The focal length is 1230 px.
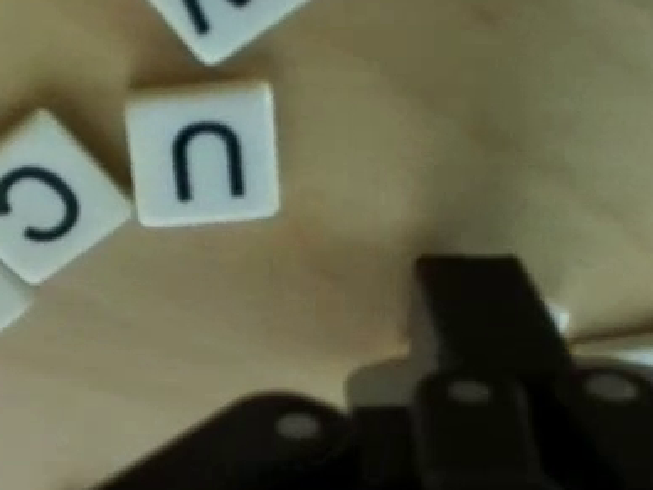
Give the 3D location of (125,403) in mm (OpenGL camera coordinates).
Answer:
(-29, -23, -179)

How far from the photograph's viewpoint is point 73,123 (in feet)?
0.509

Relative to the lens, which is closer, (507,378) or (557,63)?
(507,378)

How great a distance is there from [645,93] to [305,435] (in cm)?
7.2

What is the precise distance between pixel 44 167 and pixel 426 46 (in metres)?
0.050

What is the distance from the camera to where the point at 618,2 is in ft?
0.509

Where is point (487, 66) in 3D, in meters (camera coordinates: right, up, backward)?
(0.020, 0.023, -0.158)

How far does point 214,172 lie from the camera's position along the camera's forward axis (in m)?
0.157

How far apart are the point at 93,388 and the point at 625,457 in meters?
0.084

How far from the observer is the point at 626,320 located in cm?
18.1

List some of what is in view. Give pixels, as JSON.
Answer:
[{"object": "hidden-letter tile", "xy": [650, 347]}]

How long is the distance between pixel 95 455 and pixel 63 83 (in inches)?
2.37

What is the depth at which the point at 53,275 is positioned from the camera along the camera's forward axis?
6.55 inches

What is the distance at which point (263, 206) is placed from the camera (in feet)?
0.524

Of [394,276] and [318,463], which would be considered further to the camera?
[394,276]

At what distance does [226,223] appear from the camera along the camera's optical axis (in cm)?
16.5

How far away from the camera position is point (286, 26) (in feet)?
0.498
